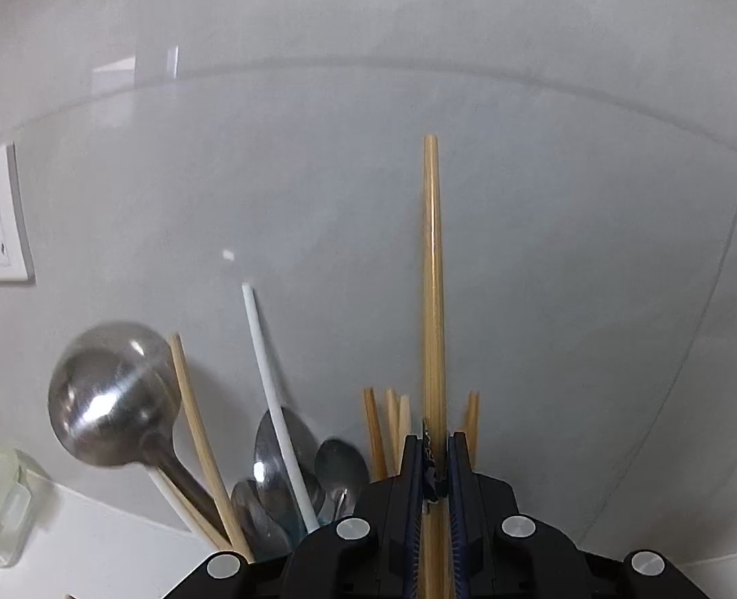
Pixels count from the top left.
Depth-wise, pixel (417, 226) or pixel (619, 548): which comes first? Tell me briefly.
=> Closer: pixel (417, 226)
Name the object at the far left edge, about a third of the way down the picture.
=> It is part of a white rectangular plate or panel on the wall, possibly a switch or outlet cover.
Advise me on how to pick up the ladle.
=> Grip it by its handle below the round bowl and lift it slowly upward so it doesn't knock the chopsticks and spoons beside it.
Which sits closer to the camera, the bamboo chopstick at (433, 327) or the white chopstick at (274, 395), in this frame? Tell me briefly.
=> Going with the bamboo chopstick.
how far between the steel ladle at (112, 395) and the white chopstick at (274, 395)
Tell me briefly.
=> My estimate is 7.5 centimetres.
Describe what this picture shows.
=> A black robotic gripper holds a light wooden chopstick upright in front of a glossy grey wall, with other chopsticks, spoons and a metal ladle standing behind and beside it.
What's the range from the camera to the steel ladle at (112, 395)? Tell me briefly.
=> It's roughly 13.9 centimetres from the lens.
